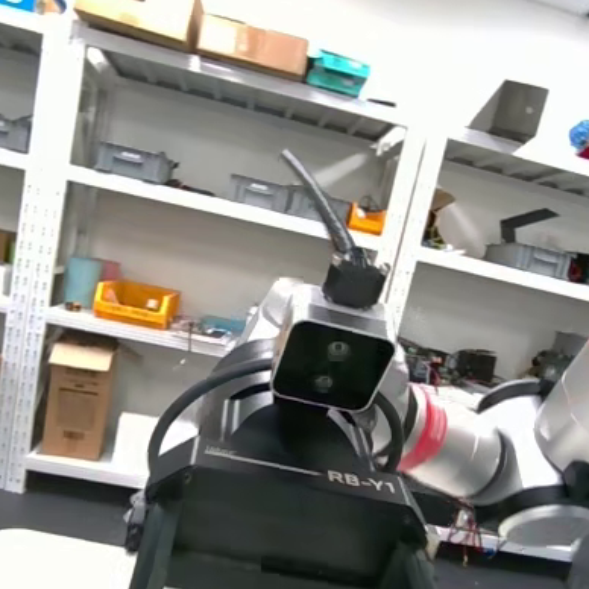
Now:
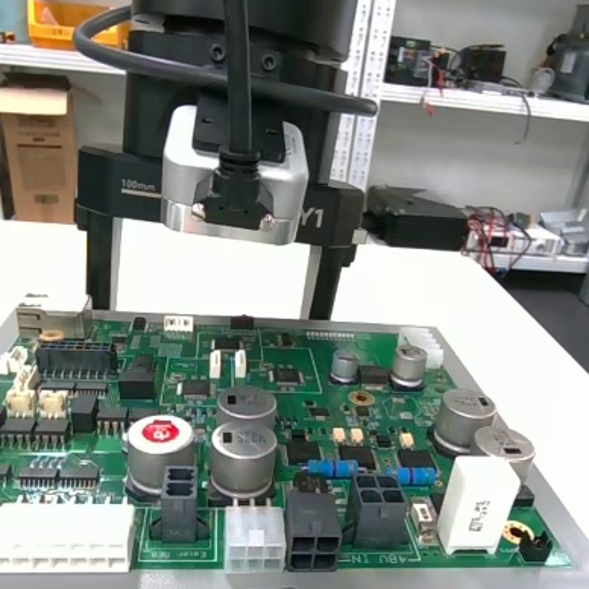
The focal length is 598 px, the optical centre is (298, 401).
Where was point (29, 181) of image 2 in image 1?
[62, 418]
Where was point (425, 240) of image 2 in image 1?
hidden
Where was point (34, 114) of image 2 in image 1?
[80, 366]
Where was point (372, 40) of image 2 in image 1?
hidden
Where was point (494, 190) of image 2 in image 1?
hidden
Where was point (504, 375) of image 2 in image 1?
out of view
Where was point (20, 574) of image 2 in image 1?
out of view
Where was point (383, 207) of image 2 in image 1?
hidden
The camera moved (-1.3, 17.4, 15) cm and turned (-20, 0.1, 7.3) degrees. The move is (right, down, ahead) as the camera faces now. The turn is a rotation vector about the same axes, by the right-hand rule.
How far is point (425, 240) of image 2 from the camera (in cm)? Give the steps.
In image 1: hidden, so can't triangulate
Estimated depth: about 250.7 cm
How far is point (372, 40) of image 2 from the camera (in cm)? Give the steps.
In image 1: hidden, so can't triangulate
Estimated depth: about 212.1 cm
